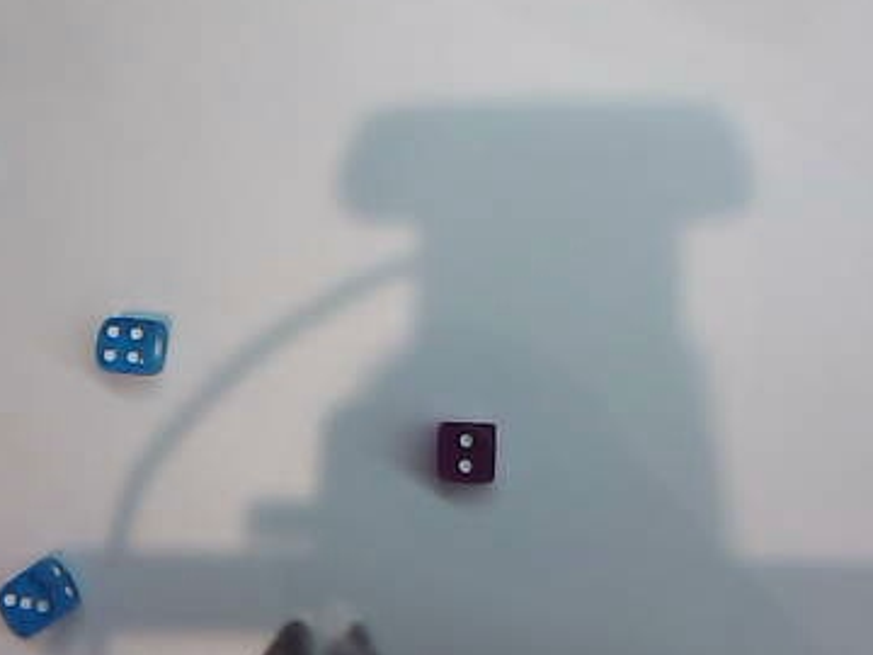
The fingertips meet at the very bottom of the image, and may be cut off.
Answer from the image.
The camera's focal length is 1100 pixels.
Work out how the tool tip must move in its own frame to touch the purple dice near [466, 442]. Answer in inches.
Right by 0.6 in / down by 2.9 in / forward by 3.9 in.
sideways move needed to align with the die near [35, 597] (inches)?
Left by 2.8 in.
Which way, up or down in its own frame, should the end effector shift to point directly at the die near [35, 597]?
Down.
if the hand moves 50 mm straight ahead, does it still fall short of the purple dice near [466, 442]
Yes.
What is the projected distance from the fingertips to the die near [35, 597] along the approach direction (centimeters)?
8.2 cm.
